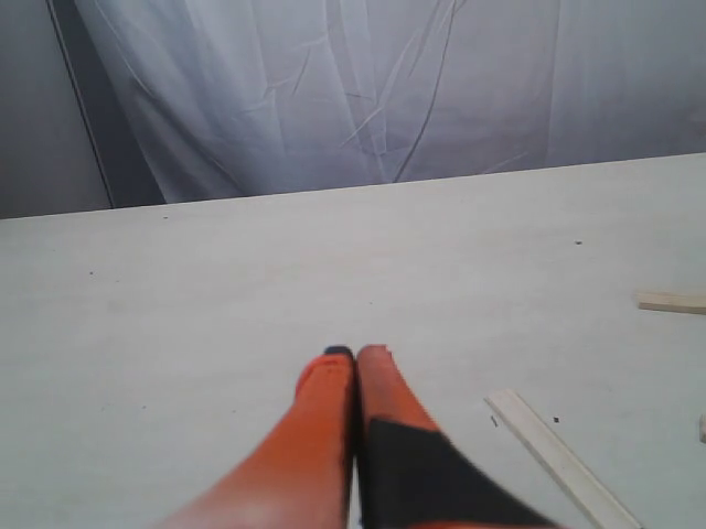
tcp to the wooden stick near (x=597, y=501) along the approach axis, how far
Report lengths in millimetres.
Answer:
131 millimetres.
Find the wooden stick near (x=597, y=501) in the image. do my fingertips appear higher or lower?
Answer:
Higher.
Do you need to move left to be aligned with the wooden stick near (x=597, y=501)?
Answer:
No.
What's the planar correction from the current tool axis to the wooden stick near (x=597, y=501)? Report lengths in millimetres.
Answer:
Right 133 millimetres and down 169 millimetres.
